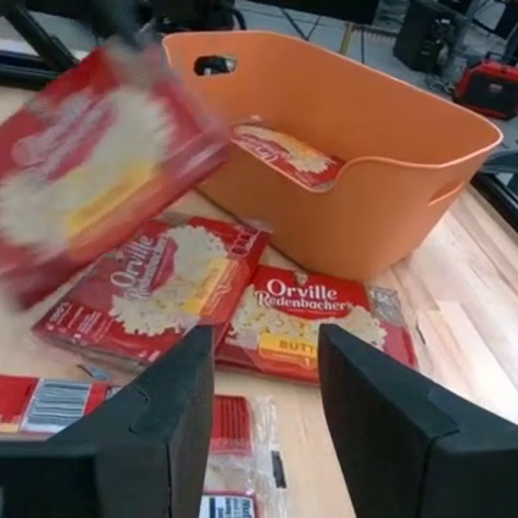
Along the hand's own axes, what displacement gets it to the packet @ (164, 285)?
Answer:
Left 53 millimeters, down 69 millimeters, forward 191 millimeters.
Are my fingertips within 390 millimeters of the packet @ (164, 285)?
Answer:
Yes.
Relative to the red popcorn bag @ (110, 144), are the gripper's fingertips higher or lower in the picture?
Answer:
Lower.
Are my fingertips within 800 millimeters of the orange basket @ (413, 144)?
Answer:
Yes.
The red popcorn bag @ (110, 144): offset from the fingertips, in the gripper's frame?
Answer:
Left 74 millimeters, up 27 millimeters, forward 159 millimeters.
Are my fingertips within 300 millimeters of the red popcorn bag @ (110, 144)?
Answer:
Yes.
